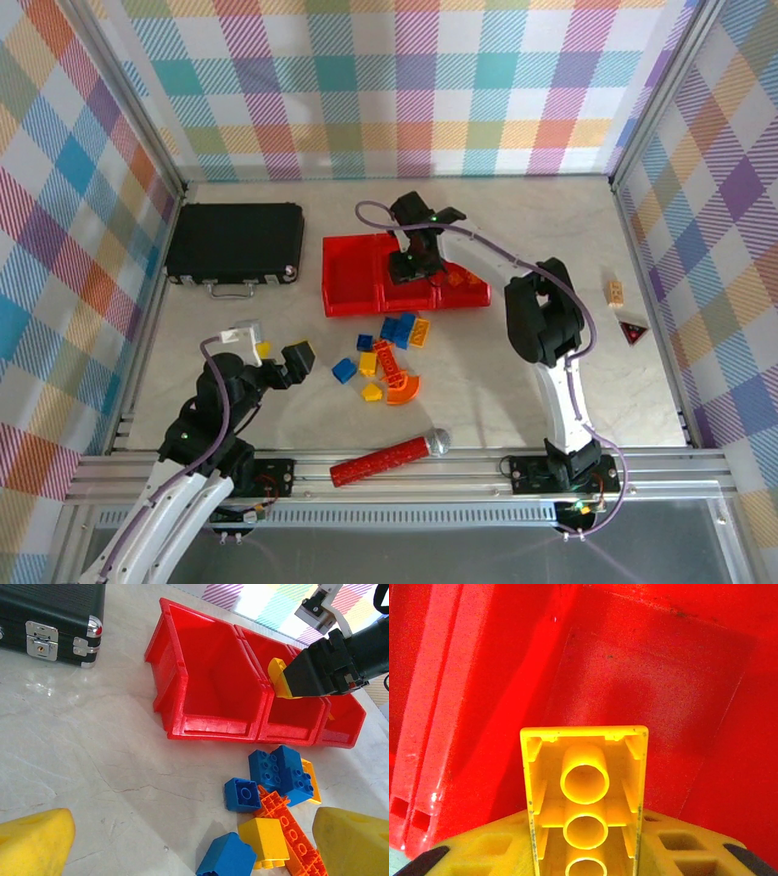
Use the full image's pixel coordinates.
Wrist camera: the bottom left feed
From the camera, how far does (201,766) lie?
0.284m

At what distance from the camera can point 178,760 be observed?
10.76 inches

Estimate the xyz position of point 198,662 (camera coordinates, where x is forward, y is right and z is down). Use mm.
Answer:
(389, 12, -112)

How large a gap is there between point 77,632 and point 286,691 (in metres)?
0.249

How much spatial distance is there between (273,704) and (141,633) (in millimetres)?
255

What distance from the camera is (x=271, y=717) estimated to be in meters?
0.413

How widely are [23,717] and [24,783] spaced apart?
6.6 cm

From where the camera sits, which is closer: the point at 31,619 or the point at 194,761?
the point at 31,619

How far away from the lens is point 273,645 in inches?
15.83

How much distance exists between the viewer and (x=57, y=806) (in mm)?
193

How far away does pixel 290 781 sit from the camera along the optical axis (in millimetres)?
286

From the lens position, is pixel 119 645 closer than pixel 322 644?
No

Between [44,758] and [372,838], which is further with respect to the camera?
[44,758]

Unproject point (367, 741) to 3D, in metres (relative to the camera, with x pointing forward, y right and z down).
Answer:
(0.545, 0.409, 0.024)

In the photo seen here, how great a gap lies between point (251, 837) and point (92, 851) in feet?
0.480

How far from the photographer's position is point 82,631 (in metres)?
0.238

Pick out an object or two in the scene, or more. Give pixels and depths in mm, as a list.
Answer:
- long orange plate (289,824): 267 mm
- small blue brick (243,793): 269 mm
- yellow cube (264,840): 228 mm

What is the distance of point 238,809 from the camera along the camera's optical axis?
0.849 feet
